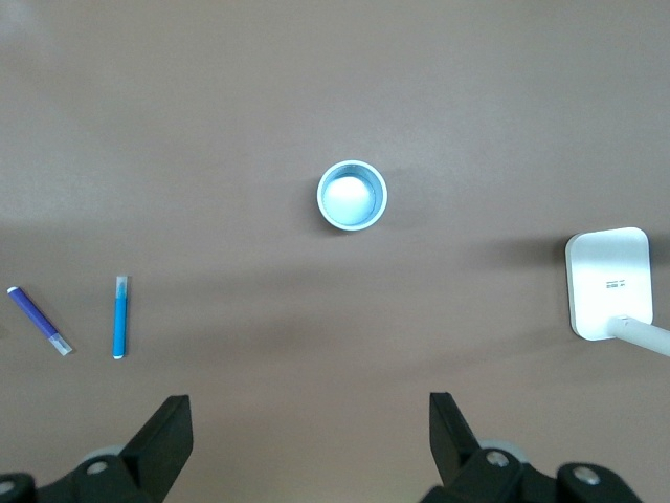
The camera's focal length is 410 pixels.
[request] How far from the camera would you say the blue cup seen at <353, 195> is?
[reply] 60.1cm.
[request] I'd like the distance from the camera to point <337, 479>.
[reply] 66.8cm.
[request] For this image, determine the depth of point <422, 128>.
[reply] 60.3cm.
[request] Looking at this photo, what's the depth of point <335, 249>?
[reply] 62.4cm.
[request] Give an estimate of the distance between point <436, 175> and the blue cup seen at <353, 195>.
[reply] 12.9cm.
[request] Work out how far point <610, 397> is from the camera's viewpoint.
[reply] 64.9cm.
